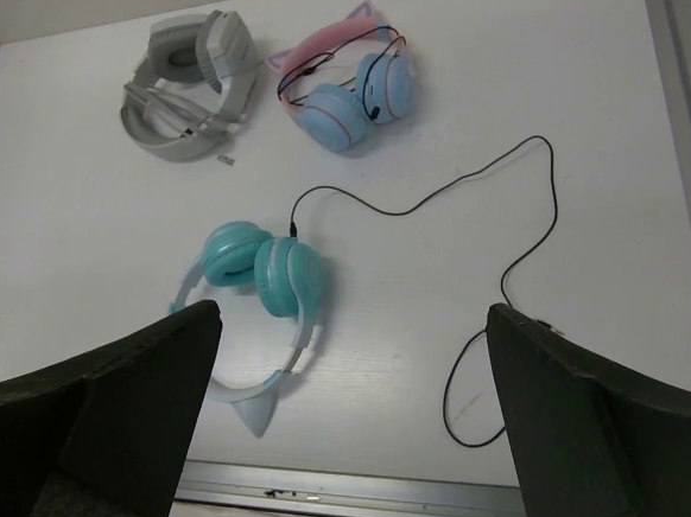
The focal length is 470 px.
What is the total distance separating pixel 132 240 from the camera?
0.656 metres

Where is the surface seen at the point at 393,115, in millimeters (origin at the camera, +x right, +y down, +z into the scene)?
(58, -172, 557)

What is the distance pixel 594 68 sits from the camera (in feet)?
1.769

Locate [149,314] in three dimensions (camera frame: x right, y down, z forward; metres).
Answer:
(-0.249, 0.072, 0.604)

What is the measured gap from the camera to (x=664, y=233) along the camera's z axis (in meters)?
0.457

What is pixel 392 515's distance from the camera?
0.449 metres

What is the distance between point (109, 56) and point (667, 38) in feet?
2.758

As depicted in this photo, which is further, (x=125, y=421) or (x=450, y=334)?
(x=450, y=334)

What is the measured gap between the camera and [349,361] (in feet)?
1.677

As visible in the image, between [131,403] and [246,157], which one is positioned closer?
[131,403]

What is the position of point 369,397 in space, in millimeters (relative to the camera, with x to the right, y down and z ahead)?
(26, 147, 492)

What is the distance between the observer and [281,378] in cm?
52.4

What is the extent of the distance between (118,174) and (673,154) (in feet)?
2.392

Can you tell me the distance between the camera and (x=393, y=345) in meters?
0.502

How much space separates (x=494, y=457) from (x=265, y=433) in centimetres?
24.1

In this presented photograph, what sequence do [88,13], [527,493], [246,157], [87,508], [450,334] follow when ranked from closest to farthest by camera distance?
[87,508] < [527,493] < [450,334] < [246,157] < [88,13]

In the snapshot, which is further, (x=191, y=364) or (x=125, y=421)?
(x=191, y=364)

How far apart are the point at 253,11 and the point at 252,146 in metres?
0.256

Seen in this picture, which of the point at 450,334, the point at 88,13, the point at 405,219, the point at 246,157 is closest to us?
the point at 450,334

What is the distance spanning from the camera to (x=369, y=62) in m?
0.540

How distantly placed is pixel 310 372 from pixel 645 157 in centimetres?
43.7

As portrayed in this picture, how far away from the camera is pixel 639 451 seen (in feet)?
0.210

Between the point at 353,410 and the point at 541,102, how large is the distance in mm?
420
